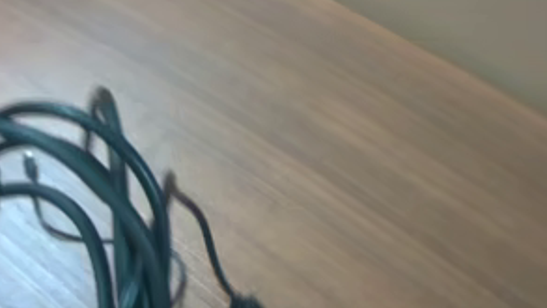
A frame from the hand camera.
Query: Range to the spot at (142, 30)? Answer in cm.
Result: 69.9 cm.
Query: Is the spot at (521, 252) or the spot at (409, 2) the nearer one?
Result: The spot at (521, 252).
Query: Which one is closer up, the spot at (264, 279) or the spot at (325, 139)?
Result: The spot at (264, 279).
Query: How far does the camera sit from the spot at (527, 191)? Answer in cm.
Result: 60.1 cm.
Query: Estimate the camera's range to the spot at (185, 71). Answer in cm.
Result: 66.5 cm.
